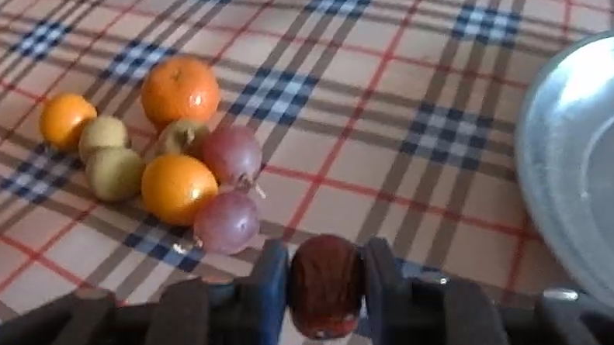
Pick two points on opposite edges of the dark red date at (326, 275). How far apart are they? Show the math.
True size ~ 2.4 cm
Opposite edges: (326, 235), (326, 339)
Size in the image = 339 - 235 = 104 px
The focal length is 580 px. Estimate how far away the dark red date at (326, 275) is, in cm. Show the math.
Distance = focal length * true size / size in the image = 580 * 2.4 / 104 = 13.4 cm
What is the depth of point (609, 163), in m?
0.27
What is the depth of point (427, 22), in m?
0.36
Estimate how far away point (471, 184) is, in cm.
26.8
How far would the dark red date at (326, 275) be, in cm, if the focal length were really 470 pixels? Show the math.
Distance = focal length * true size / size in the image = 470 * 2.4 / 104 = 10.8 cm
